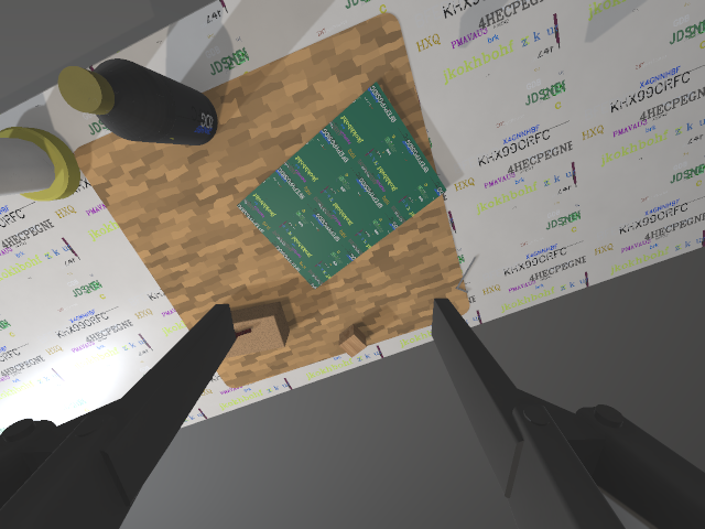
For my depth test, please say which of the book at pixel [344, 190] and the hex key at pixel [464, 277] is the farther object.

the hex key

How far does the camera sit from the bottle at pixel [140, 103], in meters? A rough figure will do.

0.24 meters

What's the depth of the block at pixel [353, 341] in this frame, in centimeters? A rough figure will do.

46 centimeters

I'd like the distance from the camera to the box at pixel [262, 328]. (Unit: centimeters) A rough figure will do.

43 centimeters

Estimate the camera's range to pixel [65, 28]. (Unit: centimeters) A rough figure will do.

83 centimeters

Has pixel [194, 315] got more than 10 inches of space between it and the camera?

yes

